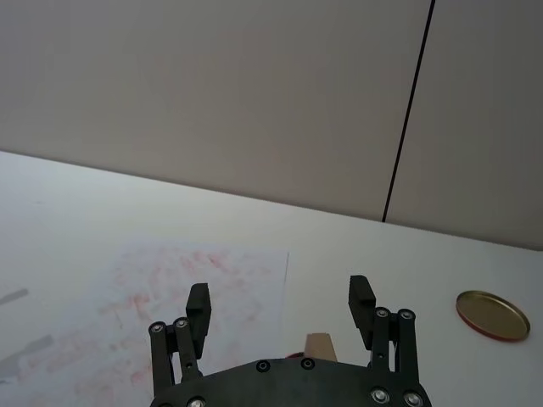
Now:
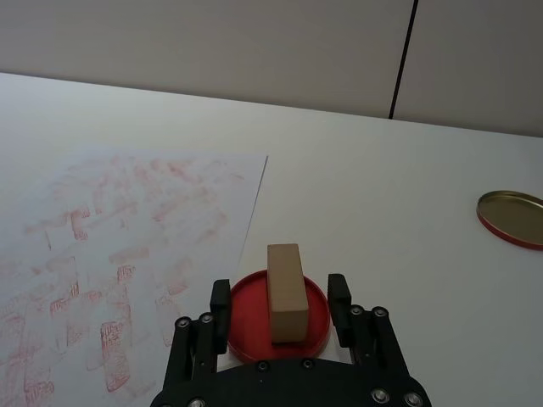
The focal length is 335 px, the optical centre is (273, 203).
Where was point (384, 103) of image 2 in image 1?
[378, 208]
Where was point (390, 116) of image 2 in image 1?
[383, 219]
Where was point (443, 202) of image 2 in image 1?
[430, 298]
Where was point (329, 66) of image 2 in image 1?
[334, 177]
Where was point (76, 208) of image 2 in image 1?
[137, 292]
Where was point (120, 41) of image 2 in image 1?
[163, 145]
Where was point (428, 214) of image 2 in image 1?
[418, 309]
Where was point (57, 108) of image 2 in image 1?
[105, 198]
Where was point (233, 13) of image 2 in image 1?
[260, 134]
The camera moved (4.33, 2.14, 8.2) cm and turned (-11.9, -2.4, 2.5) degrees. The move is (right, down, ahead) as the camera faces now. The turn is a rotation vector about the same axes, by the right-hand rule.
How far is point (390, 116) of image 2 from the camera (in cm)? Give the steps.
Same point in image 1: (383, 219)
Lens distortion: small
With the camera's turn undone = (383, 219) rotated by (11.9, 2.4, -2.5) degrees = (399, 143)
Shift in y = 143 - 116 = 27 px
Pixels from centre = 143 - 203 = -60 px
Depth = (focal length * move down - pixels from centre * move ahead) / shift = (335 * 2.14 - (-60) * 8.2) / 27 = (716.9 - (-492)) / 27 = 1208.9 / 27 = 44.8 cm
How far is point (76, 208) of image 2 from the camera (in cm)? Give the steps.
Same point in image 1: (137, 292)
Lens distortion: small
With the camera's turn undone = (137, 292) rotated by (11.9, 2.4, -2.5) degrees = (160, 225)
Shift in x = 160 - 76 = 84 px
Pixels from centre = 160 - 273 = -113 px
Depth = (focal length * move right - pixels from centre * move ahead) / shift = (335 * 4.33 - (-113) * 8.2) / 84 = (1450.55 - (-926.6)) / 84 = 2377.15 / 84 = 28.3 cm
